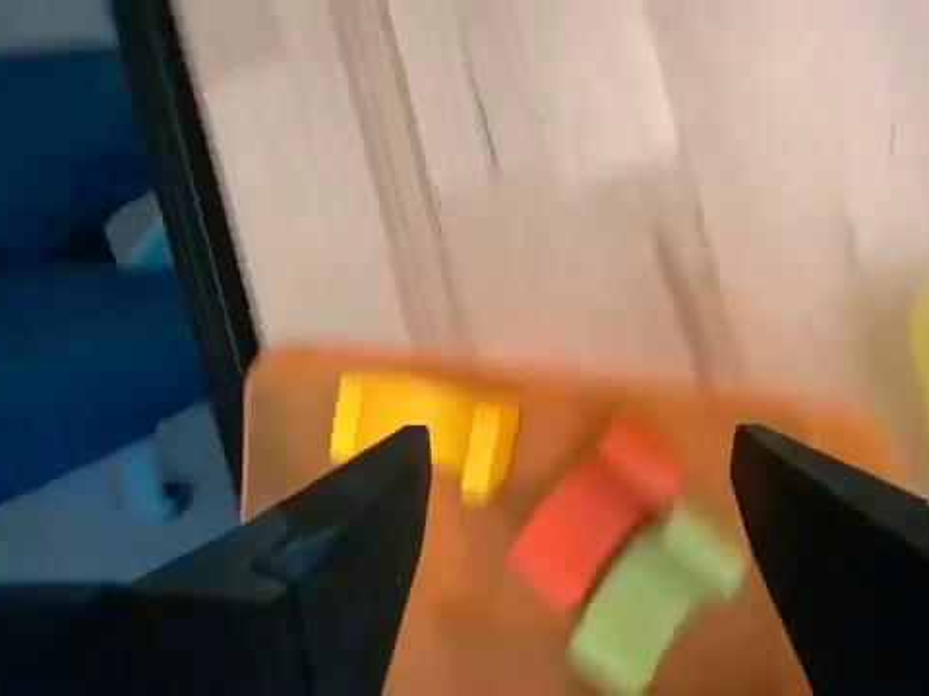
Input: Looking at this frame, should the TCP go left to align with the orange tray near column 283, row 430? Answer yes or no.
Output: yes
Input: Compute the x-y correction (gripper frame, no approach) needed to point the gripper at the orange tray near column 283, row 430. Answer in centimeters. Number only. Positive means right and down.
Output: -9.2, 4.2
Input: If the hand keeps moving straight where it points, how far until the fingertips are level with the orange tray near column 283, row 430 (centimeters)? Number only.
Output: 8.7
